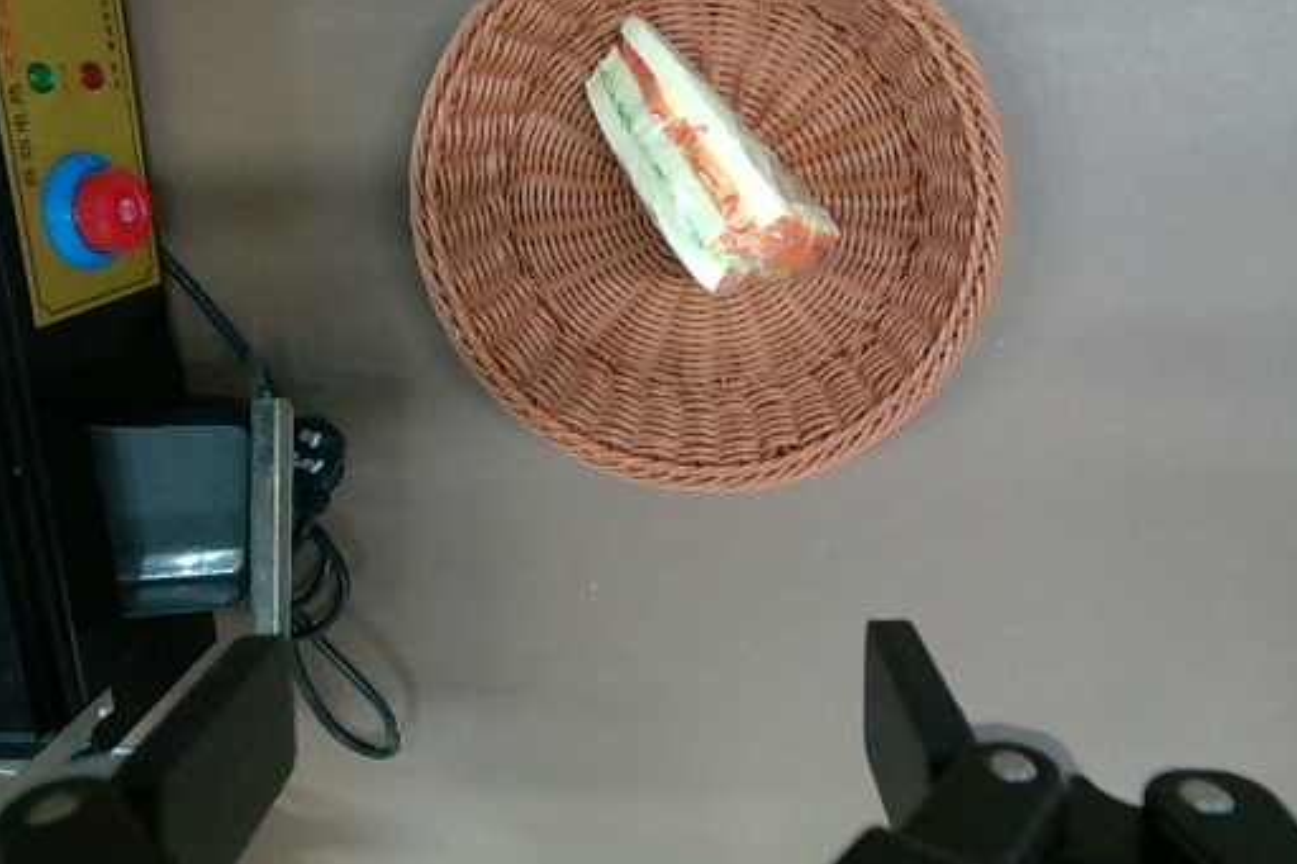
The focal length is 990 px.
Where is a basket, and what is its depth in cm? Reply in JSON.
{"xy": [500, 320], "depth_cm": 52.0}
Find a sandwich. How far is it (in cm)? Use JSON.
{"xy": [708, 163], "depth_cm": 42.4}
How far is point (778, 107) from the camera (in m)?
0.500
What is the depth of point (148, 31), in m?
0.531
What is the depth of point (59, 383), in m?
0.465
